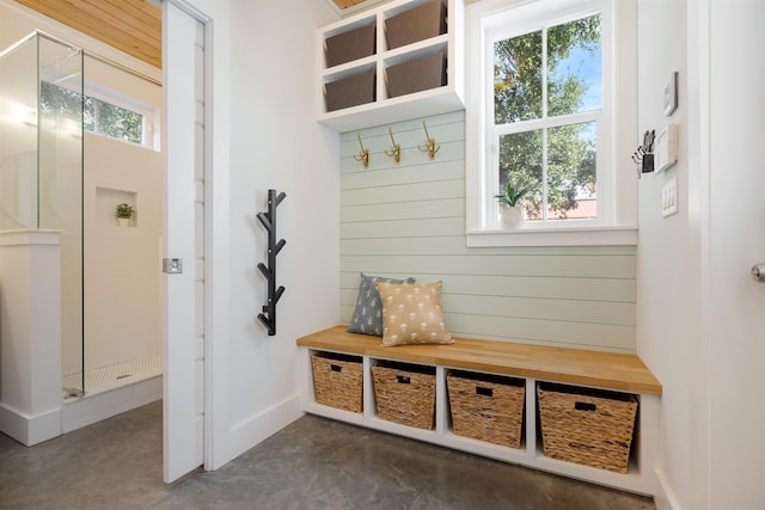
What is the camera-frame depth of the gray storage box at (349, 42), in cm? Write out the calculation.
Opposite edges: (324, 53), (376, 37)
Actual size parallel to the image plane ~ 36.5 cm
Apparent size = sqrt((376 - 324)**2 + (53 - 37)**2) = 54 px
Focal length ~ 340 px
Depth = focal length * actual size / apparent size = 340 * 36.5 / 54 = 229.8 cm
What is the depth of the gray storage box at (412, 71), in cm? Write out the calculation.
Opposite edges: (385, 83), (447, 67)
Actual size parallel to the image plane ~ 38.3 cm
Apparent size = sqrt((447 - 385)**2 + (83 - 67)**2) = 64 px
Depth = focal length * actual size / apparent size = 340 * 38.3 / 64 = 203.5 cm
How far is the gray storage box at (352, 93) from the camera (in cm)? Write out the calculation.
Opposite edges: (323, 96), (376, 84)
Actual size parallel to the image plane ~ 36.0 cm
Apparent size = sqrt((376 - 323)**2 + (96 - 84)**2) = 54 px
Depth = focal length * actual size / apparent size = 340 * 36.0 / 54 = 226.7 cm
